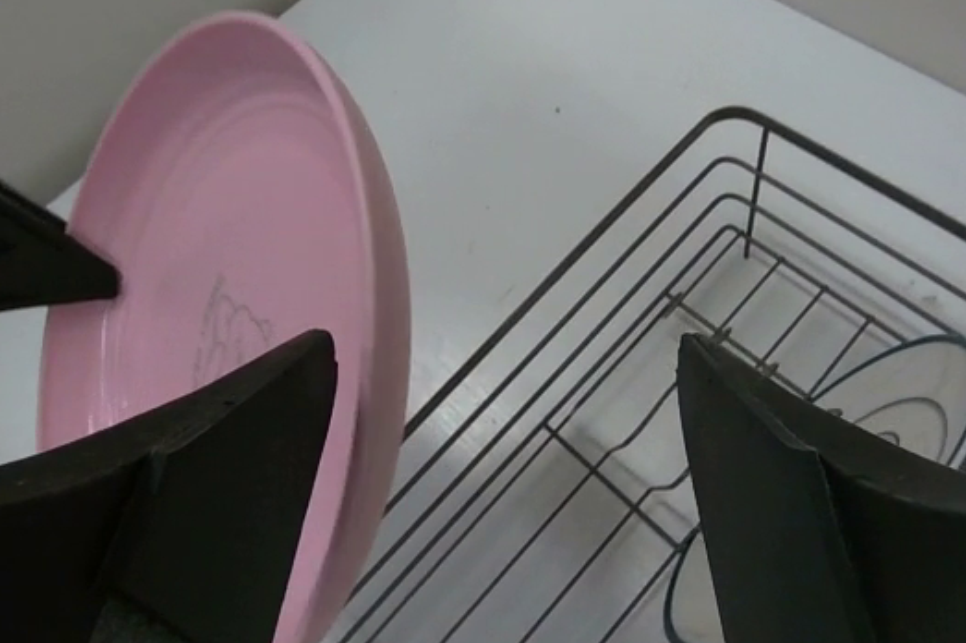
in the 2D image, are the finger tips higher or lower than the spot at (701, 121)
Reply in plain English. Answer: The finger tips are lower in the 2D image.
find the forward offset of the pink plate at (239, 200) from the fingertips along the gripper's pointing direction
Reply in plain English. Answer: 83 millimeters more.
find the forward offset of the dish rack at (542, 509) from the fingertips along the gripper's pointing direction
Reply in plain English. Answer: 78 millimeters more.
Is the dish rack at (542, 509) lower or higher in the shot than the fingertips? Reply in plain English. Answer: In the shot, the dish rack at (542, 509) appears lower than the fingertips.
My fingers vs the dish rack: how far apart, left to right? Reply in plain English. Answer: 11 millimeters to the right to line up with the dish rack.
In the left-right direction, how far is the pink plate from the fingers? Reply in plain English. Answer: Approximately 90 millimeters to the left.
